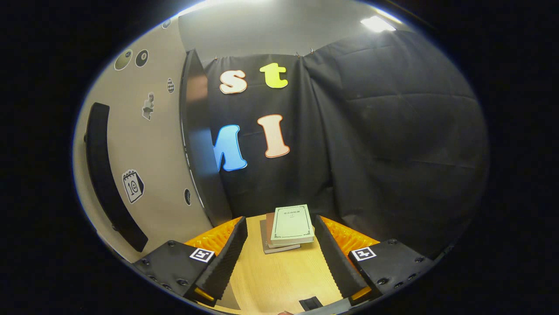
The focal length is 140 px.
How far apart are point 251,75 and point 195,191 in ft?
2.939

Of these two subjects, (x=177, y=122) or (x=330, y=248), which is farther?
(x=177, y=122)

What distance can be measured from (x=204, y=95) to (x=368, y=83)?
828mm

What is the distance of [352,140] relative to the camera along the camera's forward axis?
70.7 centimetres

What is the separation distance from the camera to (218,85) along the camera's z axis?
2.436 feet

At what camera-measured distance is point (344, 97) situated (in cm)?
65.8

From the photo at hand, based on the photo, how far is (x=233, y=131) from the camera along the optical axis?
0.769 meters

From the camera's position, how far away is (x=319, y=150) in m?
0.811

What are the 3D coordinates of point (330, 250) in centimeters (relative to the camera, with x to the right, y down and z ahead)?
(3.9, 8.0, 8.3)

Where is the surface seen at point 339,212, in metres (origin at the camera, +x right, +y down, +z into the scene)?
(0.381, 0.379, 0.790)

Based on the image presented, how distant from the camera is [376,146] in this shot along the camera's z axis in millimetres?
578

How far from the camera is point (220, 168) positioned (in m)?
0.757

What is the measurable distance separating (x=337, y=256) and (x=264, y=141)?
772 millimetres

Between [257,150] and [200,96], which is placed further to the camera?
[257,150]

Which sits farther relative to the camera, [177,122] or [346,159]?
[346,159]

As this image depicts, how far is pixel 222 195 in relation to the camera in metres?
0.581

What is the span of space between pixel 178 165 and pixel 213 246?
262mm

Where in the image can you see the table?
[279,284]
